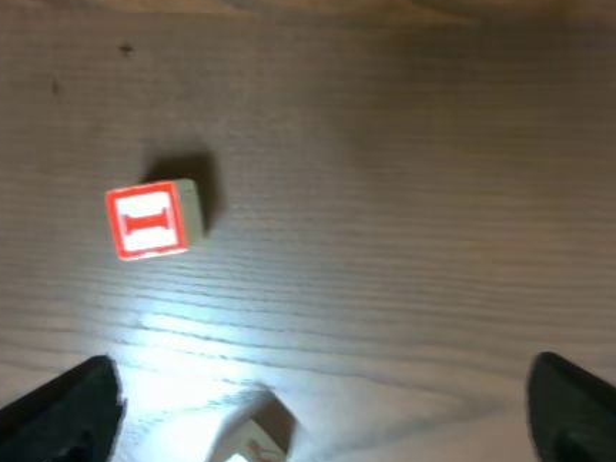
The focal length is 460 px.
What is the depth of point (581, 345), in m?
0.225
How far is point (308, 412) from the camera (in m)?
0.232
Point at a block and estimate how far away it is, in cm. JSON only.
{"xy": [154, 210], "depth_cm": 19.1}
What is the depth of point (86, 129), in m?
0.218
